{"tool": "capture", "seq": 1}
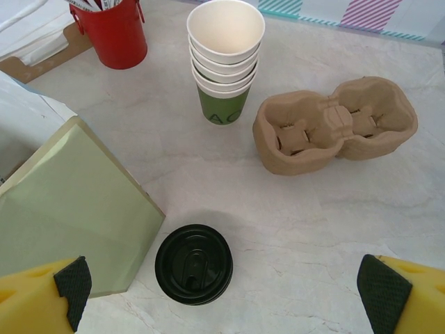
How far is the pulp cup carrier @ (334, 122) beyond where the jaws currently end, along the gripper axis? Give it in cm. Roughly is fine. about 28 cm
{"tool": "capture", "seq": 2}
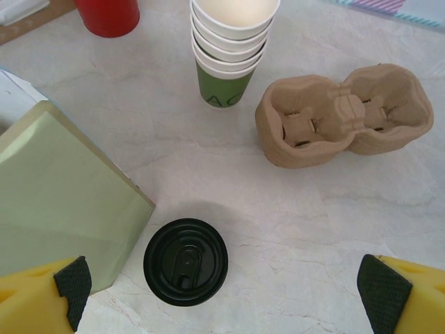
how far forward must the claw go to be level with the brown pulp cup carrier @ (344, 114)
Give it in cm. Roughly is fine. about 25 cm
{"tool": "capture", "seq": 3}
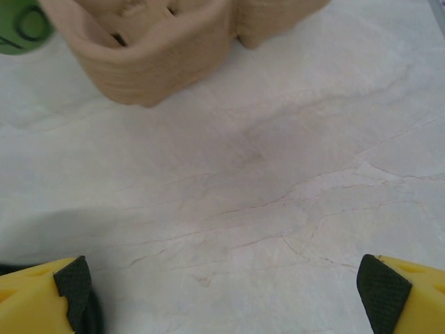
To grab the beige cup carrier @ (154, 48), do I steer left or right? left
